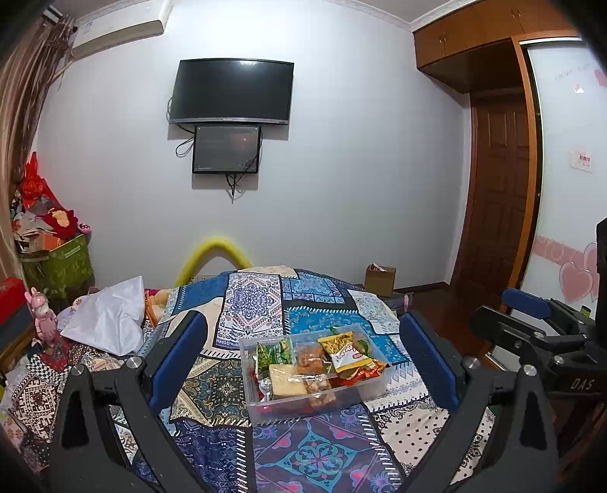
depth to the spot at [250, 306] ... 2 feet
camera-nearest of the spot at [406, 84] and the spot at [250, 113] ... the spot at [250, 113]
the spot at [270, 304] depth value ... 2 feet
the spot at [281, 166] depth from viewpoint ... 5 feet
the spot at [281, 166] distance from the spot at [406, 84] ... 4 feet
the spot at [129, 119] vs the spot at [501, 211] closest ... the spot at [129, 119]
